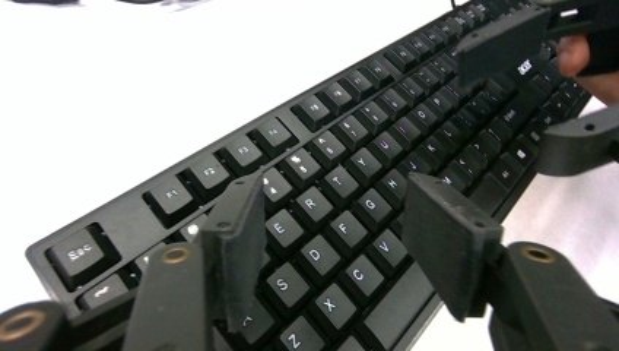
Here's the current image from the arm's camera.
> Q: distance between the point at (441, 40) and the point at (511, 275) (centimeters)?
21 centimeters.
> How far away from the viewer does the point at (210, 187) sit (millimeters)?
138 millimeters.
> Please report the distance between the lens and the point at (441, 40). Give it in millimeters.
230 millimeters.
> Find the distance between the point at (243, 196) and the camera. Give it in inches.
3 inches.
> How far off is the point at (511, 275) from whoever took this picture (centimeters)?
6 centimeters.
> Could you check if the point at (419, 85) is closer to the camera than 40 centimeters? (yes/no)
Yes.
